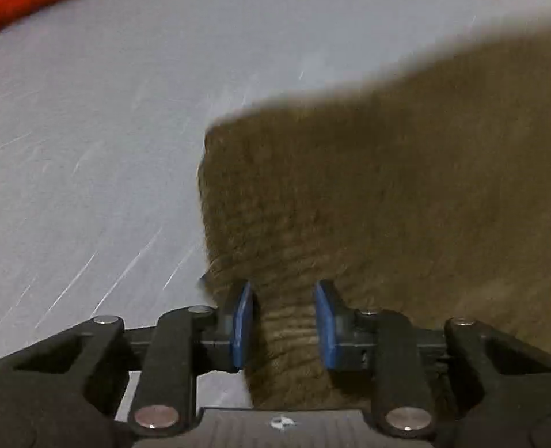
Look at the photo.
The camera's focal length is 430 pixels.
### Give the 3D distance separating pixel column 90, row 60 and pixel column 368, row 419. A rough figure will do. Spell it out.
five hundred two millimetres

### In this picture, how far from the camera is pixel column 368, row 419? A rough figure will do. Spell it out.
sixty-three millimetres

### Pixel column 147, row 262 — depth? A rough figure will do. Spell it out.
two hundred sixty-seven millimetres

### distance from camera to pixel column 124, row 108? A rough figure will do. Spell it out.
three hundred seventy-three millimetres

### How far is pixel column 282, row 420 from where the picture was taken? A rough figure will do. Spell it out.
sixty-four millimetres

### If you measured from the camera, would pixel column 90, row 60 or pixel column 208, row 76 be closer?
pixel column 208, row 76

